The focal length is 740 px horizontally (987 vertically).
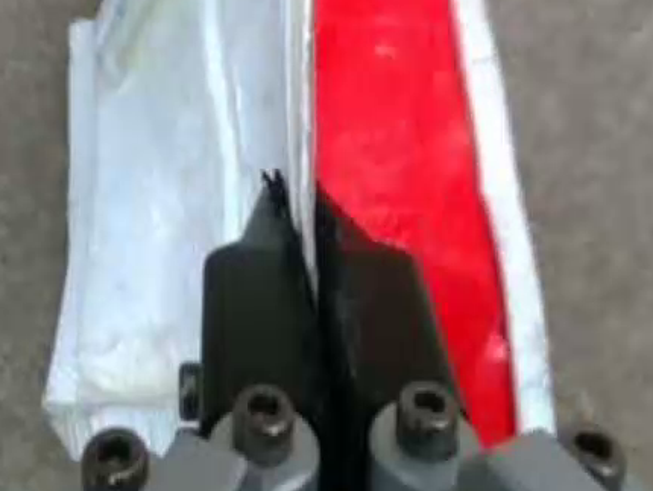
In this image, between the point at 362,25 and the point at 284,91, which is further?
the point at 362,25

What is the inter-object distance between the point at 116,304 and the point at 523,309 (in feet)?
0.280

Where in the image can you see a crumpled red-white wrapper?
(321, 64)

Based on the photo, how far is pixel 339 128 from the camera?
0.519ft

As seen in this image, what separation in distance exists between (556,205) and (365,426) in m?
0.099

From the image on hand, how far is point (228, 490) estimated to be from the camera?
0.079 metres

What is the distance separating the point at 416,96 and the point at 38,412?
0.321 ft

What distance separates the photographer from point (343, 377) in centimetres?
10.5

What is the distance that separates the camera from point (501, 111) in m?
0.172

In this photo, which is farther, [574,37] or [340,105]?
[574,37]

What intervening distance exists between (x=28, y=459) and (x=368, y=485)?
0.300 feet

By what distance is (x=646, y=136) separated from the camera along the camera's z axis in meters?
0.189

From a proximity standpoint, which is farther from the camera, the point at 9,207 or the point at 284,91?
the point at 9,207

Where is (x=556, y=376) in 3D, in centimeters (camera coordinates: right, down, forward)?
(5.1, 2.2, 17.3)

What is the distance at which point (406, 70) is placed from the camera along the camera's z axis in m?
0.167

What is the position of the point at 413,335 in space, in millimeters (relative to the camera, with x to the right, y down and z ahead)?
(12, 10, 110)

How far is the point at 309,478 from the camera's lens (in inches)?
3.56

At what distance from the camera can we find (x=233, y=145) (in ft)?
0.488
